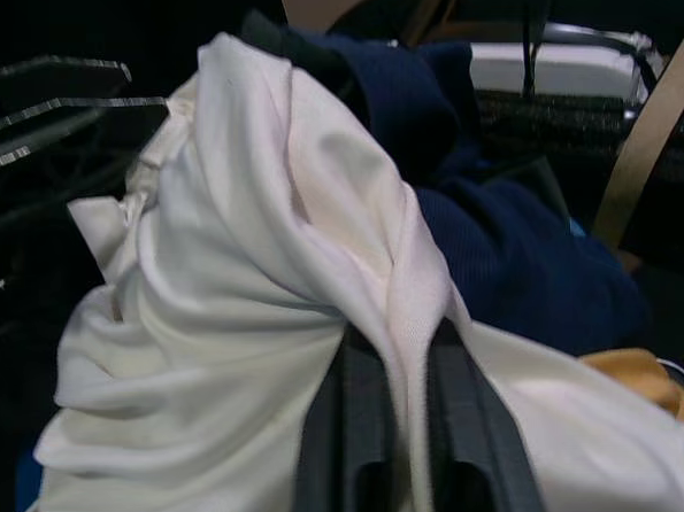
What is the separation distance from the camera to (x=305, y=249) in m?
0.098

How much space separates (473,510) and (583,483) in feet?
0.093

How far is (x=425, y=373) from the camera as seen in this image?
0.259 feet

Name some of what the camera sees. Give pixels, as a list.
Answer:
- dark blue garment (493, 239)

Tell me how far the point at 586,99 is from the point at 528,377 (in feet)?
0.783

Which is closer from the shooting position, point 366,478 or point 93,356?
point 366,478

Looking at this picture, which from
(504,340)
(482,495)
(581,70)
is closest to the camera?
(482,495)

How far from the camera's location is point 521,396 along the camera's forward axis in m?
0.091

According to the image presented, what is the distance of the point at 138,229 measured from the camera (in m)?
0.146

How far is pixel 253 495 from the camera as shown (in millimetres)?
95

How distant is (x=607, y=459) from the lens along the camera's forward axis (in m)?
0.085

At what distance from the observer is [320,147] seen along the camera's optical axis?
0.376 ft

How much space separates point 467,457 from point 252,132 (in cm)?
8.6

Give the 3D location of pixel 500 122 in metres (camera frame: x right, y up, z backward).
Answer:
(0.101, 0.085, -0.295)

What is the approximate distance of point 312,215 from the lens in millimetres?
110

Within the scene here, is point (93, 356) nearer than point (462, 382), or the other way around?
point (462, 382)

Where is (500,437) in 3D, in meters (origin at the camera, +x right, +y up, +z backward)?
(0.023, -0.027, -0.067)

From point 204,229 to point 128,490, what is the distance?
0.219ft
